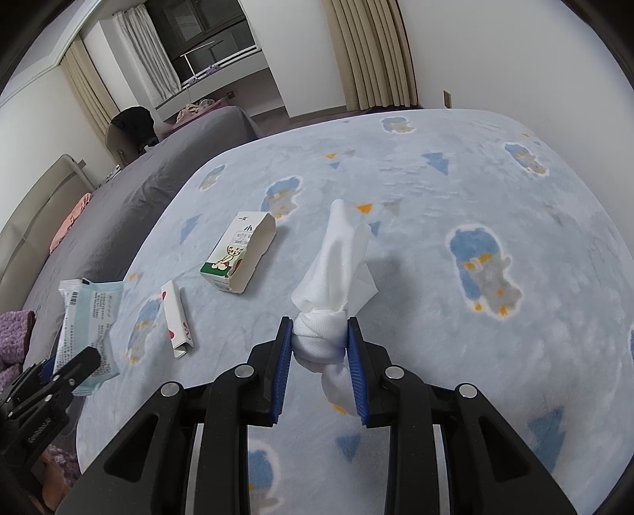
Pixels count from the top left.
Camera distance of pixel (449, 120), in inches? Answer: 12.3 in
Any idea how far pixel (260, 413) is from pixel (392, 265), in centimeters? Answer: 14.9 cm
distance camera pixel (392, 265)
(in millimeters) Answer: 182 mm
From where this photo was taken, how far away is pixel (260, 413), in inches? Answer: 2.4 in
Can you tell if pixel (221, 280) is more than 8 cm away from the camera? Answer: Yes
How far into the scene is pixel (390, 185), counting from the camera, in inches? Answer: 9.4 in
